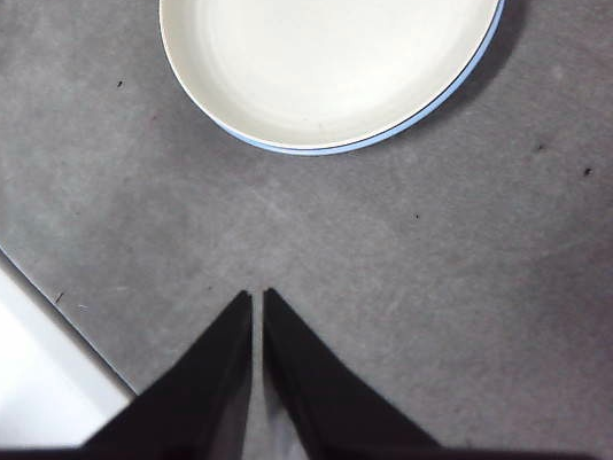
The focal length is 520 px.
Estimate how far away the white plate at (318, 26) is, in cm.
31.9
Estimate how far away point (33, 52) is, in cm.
42.2
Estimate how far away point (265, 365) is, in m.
0.11
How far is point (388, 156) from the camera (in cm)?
30.2
